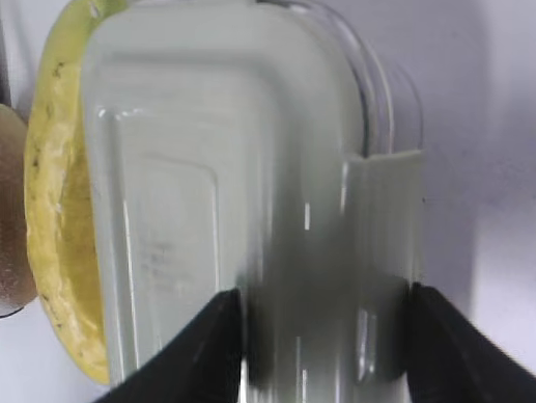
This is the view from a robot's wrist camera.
Does the end effector need a leftward or rightward shift to align with the banana at (56, 225)?
Left
Does the end effector need a leftward or rightward shift to align with the box at (202, 194)?
Left
The box at (202, 194) — how far ahead of the fingertips along the approach axis?
~0.3 inches
Tell me whether the jaws would still fall short of the banana at (56, 225) once pushed 6.3 inches along their axis.
No
